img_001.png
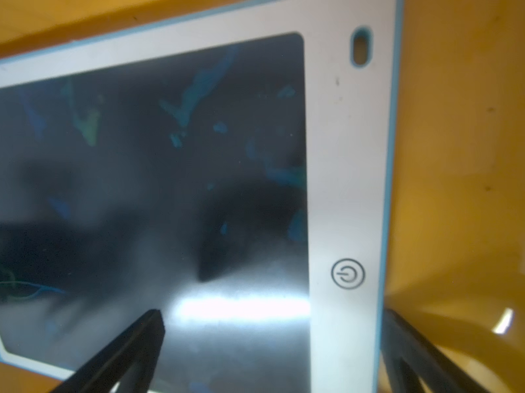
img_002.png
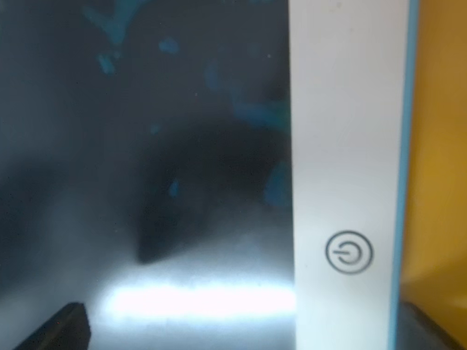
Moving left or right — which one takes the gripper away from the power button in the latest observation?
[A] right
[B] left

B

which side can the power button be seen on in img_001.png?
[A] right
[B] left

A

